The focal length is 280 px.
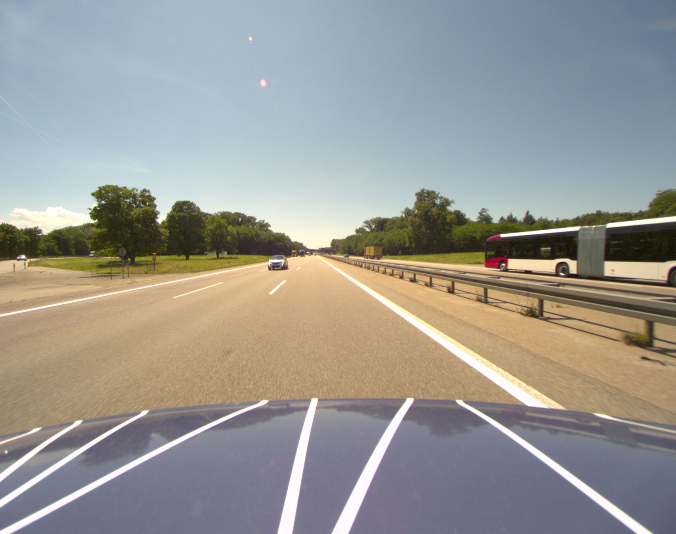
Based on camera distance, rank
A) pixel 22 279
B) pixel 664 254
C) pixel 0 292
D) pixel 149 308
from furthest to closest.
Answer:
pixel 22 279
pixel 664 254
pixel 0 292
pixel 149 308

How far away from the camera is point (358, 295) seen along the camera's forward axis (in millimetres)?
11022

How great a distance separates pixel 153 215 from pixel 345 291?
138ft

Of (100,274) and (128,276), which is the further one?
(100,274)

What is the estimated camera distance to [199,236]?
75642 millimetres

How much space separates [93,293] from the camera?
44.1 feet

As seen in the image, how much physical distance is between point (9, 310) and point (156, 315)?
6.42m

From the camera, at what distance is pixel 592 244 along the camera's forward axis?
69.1ft

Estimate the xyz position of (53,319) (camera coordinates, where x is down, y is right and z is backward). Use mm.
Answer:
(1546, -8430, -7659)

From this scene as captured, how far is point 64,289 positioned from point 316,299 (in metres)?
17.0

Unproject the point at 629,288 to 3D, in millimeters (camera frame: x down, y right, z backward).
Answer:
(993, 13666, -14729)

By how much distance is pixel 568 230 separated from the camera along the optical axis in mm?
19858

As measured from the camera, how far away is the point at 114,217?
38.2 metres

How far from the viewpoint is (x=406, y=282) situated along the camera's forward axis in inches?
609

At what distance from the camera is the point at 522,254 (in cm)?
2406

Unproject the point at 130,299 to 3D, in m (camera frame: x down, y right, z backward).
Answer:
(1.37, -8.88, -11.30)

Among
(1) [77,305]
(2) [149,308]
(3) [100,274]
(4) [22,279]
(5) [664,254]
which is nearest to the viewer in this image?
(2) [149,308]

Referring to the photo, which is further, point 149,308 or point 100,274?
point 100,274

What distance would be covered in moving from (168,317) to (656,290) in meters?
20.3

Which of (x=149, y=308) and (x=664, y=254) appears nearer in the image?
(x=149, y=308)

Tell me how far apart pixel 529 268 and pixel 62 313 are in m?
27.7

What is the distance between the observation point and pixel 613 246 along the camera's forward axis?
17.1m

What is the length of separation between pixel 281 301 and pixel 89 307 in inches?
277
